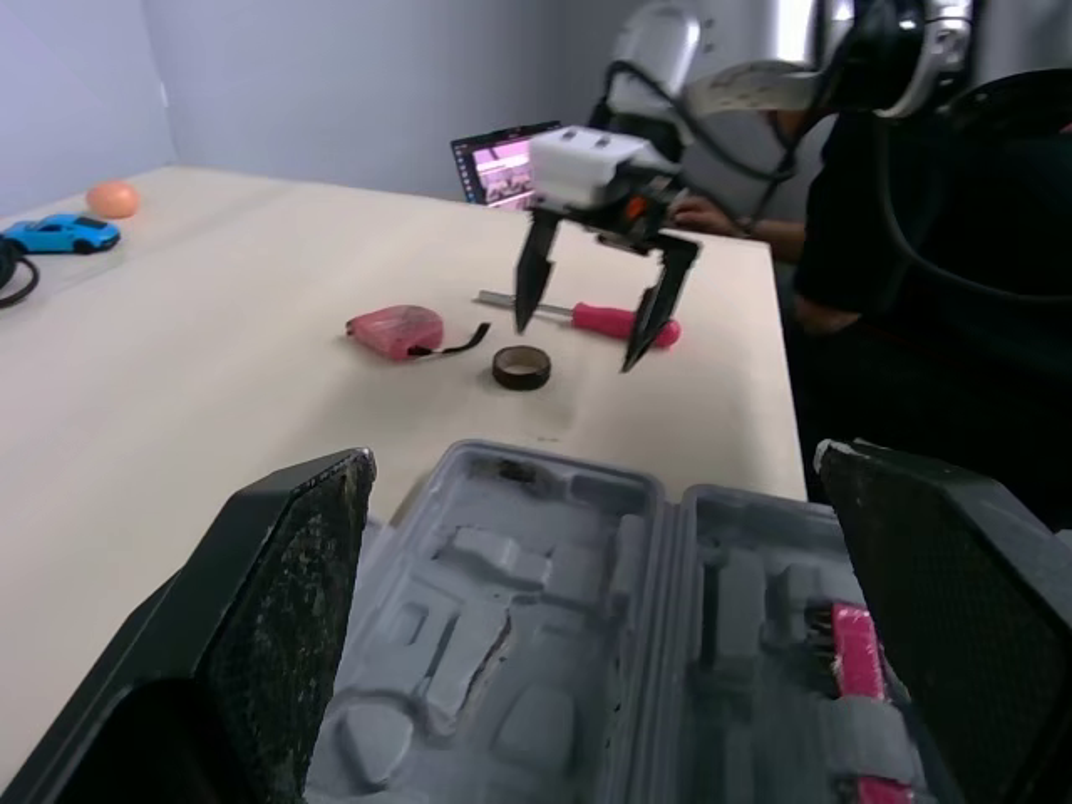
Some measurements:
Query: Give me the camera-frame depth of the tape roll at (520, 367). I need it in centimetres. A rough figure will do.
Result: That's 47 cm.
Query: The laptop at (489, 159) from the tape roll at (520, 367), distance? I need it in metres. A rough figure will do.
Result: Straight line: 0.71 m.
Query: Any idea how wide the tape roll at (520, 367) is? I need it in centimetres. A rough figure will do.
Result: Just about 4 cm.
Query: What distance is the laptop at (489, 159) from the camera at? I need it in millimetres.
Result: Approximately 1074 mm.
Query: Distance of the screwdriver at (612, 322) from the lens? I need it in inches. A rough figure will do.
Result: It's about 21 in away.
